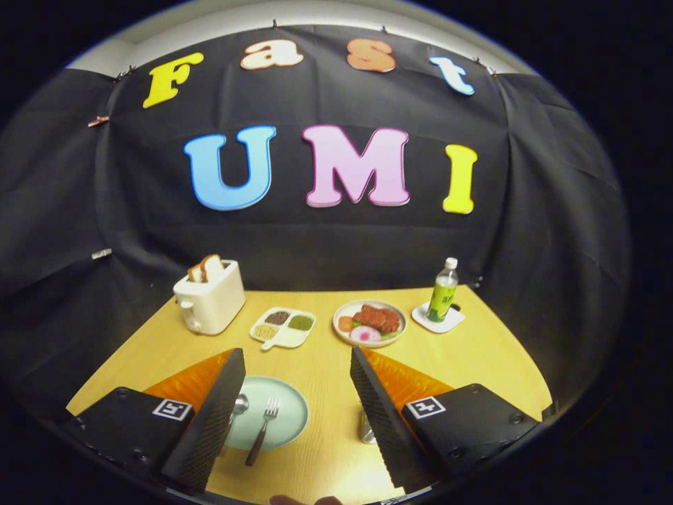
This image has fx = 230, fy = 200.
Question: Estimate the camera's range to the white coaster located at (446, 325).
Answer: 22.6 inches

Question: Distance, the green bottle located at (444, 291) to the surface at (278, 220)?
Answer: 21.7 inches

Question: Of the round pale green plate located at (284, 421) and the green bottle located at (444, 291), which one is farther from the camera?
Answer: The green bottle

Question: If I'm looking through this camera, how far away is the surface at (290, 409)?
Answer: 12.6 inches

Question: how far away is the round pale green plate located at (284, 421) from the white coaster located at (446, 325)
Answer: 19.7 inches

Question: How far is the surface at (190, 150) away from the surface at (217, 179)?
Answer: 6.8 inches

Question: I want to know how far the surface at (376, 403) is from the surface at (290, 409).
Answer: 14.1 inches

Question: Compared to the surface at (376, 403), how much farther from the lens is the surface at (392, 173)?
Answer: 24.0 inches

